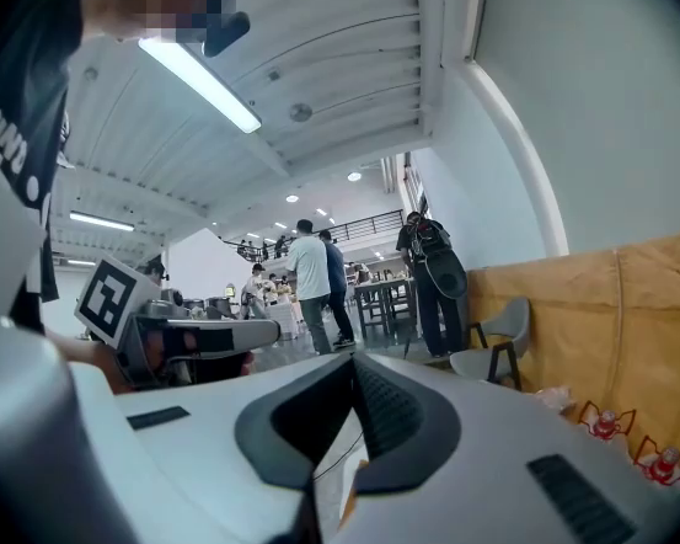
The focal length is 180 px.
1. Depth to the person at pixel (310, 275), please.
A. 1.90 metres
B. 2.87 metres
A.
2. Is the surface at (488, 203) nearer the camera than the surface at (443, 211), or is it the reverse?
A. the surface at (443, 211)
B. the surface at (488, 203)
B.
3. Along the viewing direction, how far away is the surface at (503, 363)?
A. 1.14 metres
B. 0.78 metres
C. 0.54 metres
B.
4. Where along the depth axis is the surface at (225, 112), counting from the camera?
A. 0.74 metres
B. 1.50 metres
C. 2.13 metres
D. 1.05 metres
D.
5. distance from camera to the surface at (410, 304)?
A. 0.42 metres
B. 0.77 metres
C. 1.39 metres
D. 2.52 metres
D.
